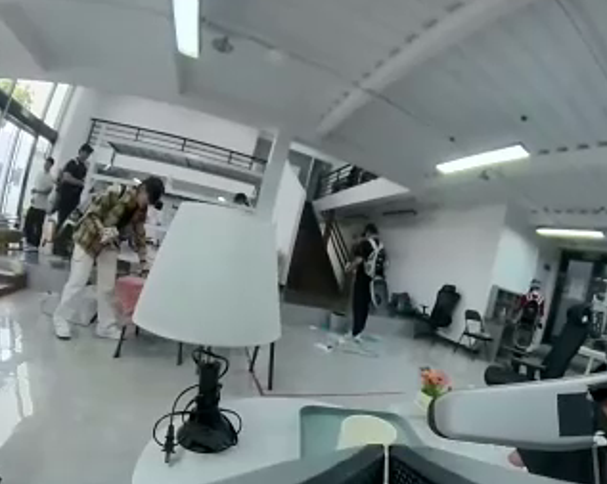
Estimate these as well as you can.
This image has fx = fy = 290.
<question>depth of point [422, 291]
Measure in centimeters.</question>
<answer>481.4 centimeters</answer>
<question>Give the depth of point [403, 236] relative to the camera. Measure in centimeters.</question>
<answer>533.1 centimeters</answer>
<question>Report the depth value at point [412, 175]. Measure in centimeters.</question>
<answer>445.6 centimeters</answer>
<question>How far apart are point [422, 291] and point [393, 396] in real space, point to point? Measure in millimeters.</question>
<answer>3136 millimeters</answer>
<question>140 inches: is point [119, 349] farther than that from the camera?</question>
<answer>No</answer>
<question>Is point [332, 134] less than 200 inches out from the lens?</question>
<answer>Yes</answer>
